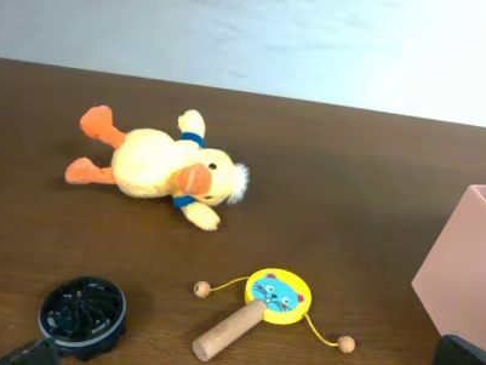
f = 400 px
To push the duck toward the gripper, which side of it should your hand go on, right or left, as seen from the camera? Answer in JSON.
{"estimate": "left"}
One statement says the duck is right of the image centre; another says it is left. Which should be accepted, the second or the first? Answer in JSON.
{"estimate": "the second"}
